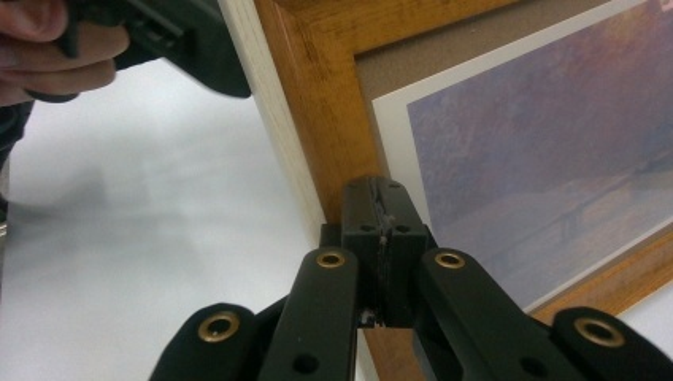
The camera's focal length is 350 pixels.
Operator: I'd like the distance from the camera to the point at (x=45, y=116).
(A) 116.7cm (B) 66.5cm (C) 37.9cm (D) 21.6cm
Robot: (C) 37.9cm
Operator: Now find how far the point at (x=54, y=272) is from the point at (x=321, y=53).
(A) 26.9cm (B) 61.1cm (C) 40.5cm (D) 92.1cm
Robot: (A) 26.9cm
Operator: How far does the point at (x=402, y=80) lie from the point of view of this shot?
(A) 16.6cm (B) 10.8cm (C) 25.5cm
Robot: (B) 10.8cm
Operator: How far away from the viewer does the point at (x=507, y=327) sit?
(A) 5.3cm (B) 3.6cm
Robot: (A) 5.3cm
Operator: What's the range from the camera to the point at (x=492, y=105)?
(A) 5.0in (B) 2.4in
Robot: (A) 5.0in
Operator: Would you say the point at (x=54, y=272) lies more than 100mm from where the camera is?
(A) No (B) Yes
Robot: (B) Yes
